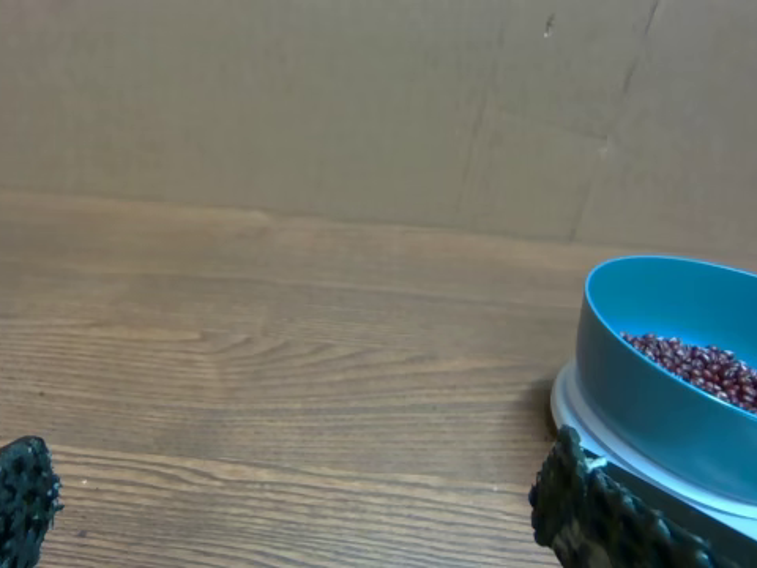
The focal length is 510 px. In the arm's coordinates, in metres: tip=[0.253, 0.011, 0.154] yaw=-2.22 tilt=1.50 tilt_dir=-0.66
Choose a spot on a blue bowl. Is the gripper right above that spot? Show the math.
Blue bowl: at (702, 302)
Where the gripper would land: below the image
Error right in the image: about 0.279 m
Error up in the image: about 0.228 m
Image right, in the arm's axes = (cos(yaw), sin(yaw)) = (cos(-2.22), sin(-2.22)) = (-0.605, -0.797)
Image up, in the arm's axes = (-sin(yaw), cos(yaw)) = (0.797, -0.605)
Move = error right * image right + error up * image up = 0.279 * (-0.605, -0.797) + 0.228 * (0.797, -0.605) = (0.013, -0.360) m
Target = tip + move = (0.253, 0.011) + (0.013, -0.360) = (0.266, -0.349) m
Length of the move = sqrt(0.013^2 + (-0.360)^2) = 0.360 m
Lined up (within 0.02 m)? 0.360 >= 0.02, so no
